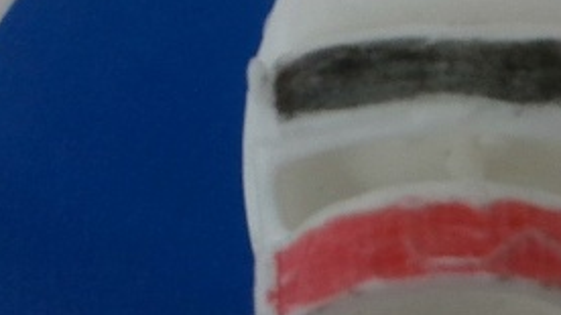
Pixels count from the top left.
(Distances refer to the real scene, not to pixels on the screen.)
Pixel (472, 273) from pixel (545, 305), distance? No need to be exact. Tell me briefly.
~1 centimetre
Estimate how far pixel (482, 29) lies from pixel (240, 114) in the physical scene. No need to be exact. Tell me briefly.
I get 9 centimetres.
How far into the scene is pixel (482, 29), counting from the camera? No need to be exact. Tell me briefly.
I'd say 10 centimetres.
I want to know how far the shoe seen at (446, 165) is from the camera. No need to be exact. Tell me briefly.
Depth: 10 centimetres.
